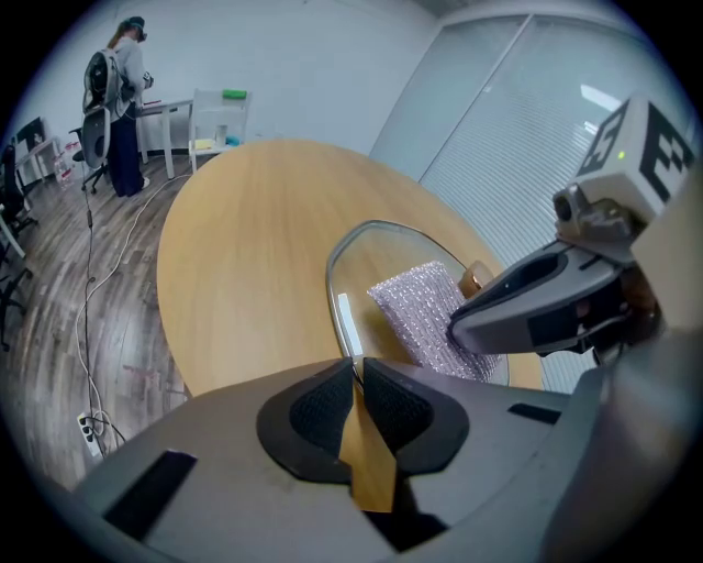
the surface at (454, 241) or the surface at (328, 249) in front ... The surface at (328, 249).
distance between the surface at (454, 241) and the surface at (280, 232) ... 416 mm.
depth of the surface at (280, 232) ... 163 mm.
Euclidean distance the surface at (361, 218) to the surface at (328, 249) ... 103 mm.
distance camera to the surface at (419, 175) ... 1058 mm.
the surface at (361, 218) distance from viewpoint ... 249 mm.
the surface at (249, 276) depth (from camera) ... 121 mm.
camera-to-surface at (370, 426) distance ... 93 mm.
